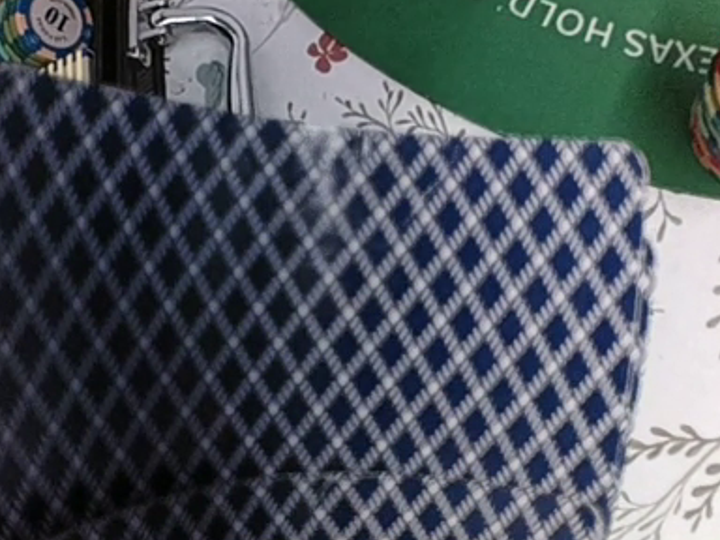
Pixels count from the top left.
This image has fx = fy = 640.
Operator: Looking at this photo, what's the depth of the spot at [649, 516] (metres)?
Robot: 0.170
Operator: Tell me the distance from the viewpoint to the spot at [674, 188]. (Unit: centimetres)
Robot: 18.4
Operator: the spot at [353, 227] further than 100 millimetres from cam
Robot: Nope
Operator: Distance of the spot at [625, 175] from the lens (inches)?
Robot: 2.0
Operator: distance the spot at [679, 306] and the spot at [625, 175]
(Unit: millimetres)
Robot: 150
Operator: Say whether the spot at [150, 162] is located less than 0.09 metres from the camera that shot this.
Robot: Yep
